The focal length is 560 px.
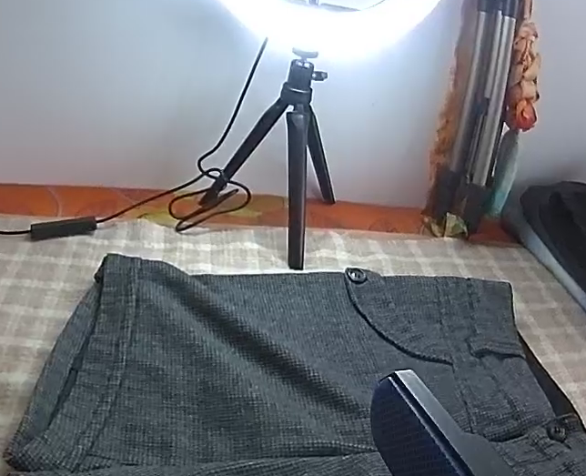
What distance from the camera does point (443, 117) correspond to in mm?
654

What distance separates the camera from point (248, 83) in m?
0.606

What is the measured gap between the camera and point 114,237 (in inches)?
21.53

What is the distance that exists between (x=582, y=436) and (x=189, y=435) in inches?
11.46

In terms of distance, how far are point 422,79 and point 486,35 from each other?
0.313ft

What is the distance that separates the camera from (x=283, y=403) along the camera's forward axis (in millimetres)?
371

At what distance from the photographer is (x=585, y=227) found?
1.861 feet

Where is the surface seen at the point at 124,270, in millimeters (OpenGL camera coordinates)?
(-142, -28, -458)

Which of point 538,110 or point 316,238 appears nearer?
point 316,238

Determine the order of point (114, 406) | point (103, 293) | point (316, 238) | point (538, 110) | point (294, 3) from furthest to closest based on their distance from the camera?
point (538, 110), point (316, 238), point (294, 3), point (103, 293), point (114, 406)

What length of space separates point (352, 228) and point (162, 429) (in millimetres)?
364

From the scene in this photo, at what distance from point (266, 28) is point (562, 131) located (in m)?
0.453

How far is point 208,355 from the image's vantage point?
0.400 meters

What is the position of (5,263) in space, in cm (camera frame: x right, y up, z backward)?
(-26.8, -2.6, -47.8)

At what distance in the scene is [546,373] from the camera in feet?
1.505

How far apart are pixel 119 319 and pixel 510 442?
1.024 feet

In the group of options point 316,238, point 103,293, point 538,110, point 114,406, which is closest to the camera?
point 114,406

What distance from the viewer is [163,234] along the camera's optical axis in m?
0.564

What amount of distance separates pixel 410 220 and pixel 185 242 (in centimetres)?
28.6

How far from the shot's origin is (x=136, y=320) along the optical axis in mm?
420

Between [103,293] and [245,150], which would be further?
[245,150]

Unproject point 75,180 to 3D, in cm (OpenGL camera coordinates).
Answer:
(-26.1, 6.9, -63.7)

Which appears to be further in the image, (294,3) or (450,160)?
(450,160)
